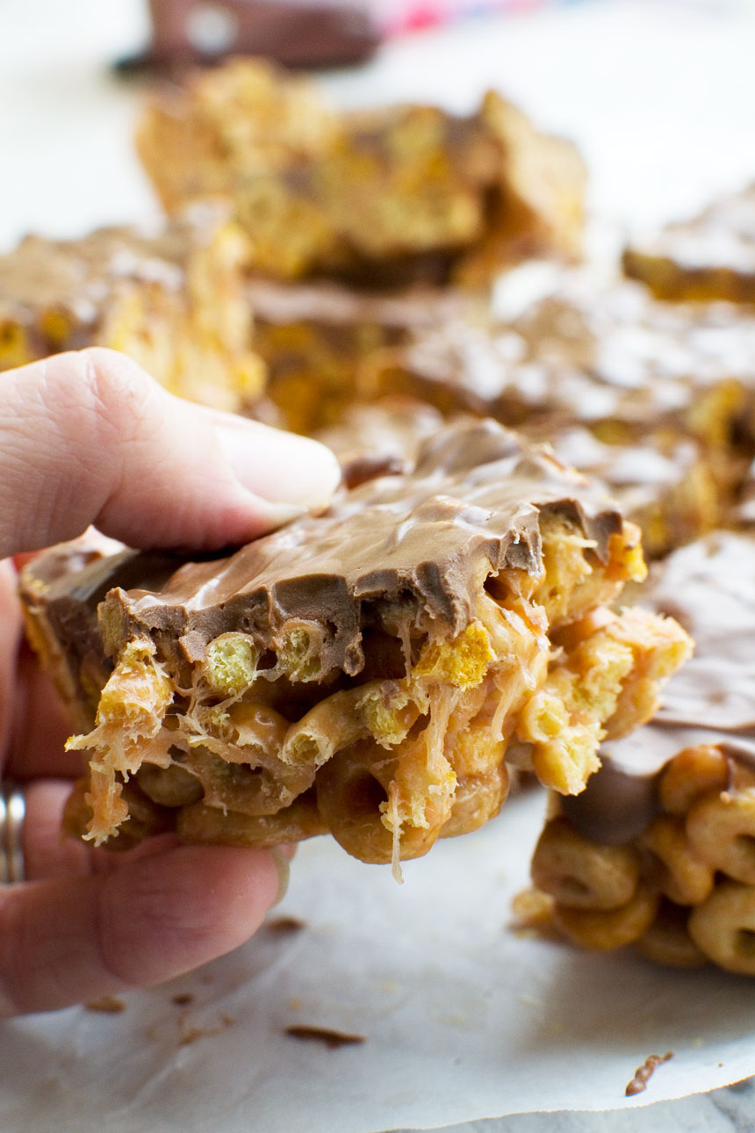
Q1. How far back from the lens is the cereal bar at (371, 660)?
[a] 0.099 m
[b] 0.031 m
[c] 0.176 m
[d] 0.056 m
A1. [c] 0.176 m

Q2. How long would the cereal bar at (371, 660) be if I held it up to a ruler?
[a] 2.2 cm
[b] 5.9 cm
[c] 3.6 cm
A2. [b] 5.9 cm

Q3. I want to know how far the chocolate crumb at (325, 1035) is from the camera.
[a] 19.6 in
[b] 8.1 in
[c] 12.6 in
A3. [b] 8.1 in

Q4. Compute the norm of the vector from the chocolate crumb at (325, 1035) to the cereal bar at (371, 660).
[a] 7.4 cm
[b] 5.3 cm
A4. [b] 5.3 cm

